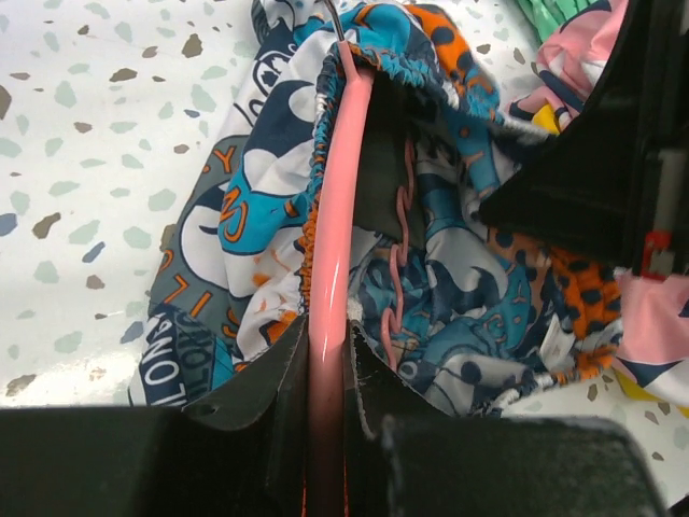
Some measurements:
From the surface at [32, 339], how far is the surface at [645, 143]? About 31.5 cm.
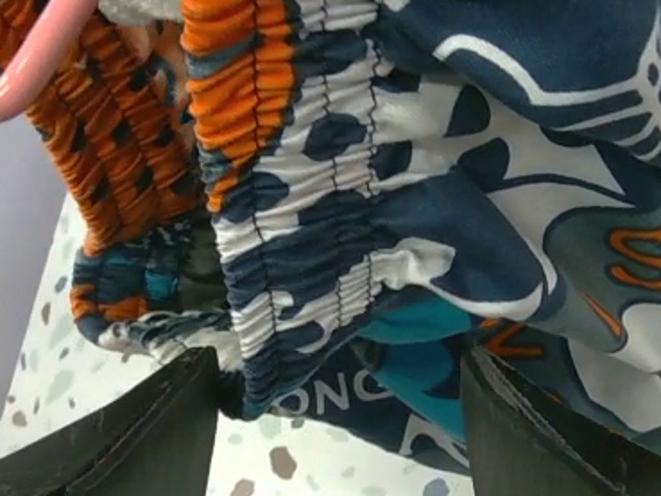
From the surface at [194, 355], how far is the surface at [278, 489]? About 28.0 cm.
